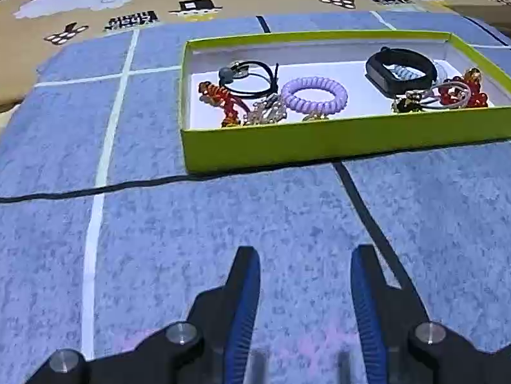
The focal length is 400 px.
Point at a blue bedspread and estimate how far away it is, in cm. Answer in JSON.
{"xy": [503, 234], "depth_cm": 21.7}
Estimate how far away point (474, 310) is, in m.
0.17
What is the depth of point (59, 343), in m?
0.15
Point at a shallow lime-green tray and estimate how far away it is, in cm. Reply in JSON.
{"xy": [242, 146], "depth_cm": 24.3}
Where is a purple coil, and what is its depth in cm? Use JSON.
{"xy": [314, 82], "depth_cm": 33.5}
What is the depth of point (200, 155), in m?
0.24
